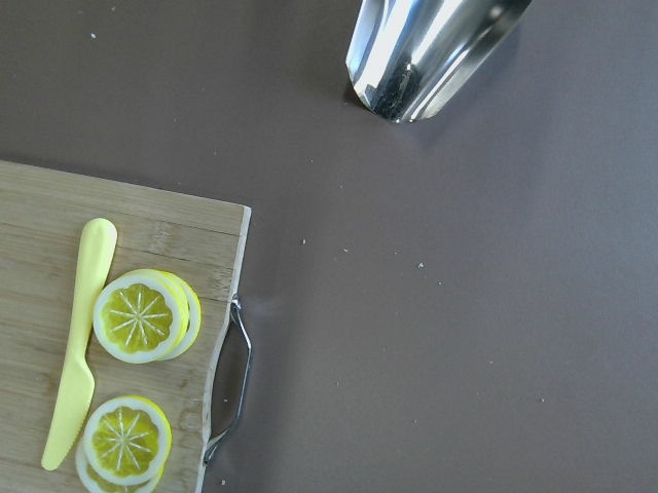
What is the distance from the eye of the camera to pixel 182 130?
1.087ft

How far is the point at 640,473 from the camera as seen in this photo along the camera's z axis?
0.320 metres

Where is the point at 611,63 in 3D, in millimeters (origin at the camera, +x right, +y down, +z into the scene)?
(187, -121, 315)

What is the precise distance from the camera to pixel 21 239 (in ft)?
1.053

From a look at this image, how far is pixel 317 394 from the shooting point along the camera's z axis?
33.0 cm

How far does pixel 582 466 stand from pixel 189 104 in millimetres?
367

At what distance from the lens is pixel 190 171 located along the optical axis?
0.331 meters

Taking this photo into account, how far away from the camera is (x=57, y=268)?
0.320 m

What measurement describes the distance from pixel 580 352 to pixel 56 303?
35.5cm

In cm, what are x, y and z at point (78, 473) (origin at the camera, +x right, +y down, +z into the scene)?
(-16.7, 15.2, 31.4)

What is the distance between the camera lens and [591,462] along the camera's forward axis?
32.1 cm

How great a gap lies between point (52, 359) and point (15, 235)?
8.8cm

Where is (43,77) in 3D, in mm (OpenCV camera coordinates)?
(-203, -119, 336)

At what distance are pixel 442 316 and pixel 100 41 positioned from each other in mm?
307

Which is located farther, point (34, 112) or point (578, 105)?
point (34, 112)

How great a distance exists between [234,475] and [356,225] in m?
0.195

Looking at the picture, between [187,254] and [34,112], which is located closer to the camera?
[187,254]

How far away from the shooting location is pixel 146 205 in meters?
0.317

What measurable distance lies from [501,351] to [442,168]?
131mm

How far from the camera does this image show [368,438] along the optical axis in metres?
0.329
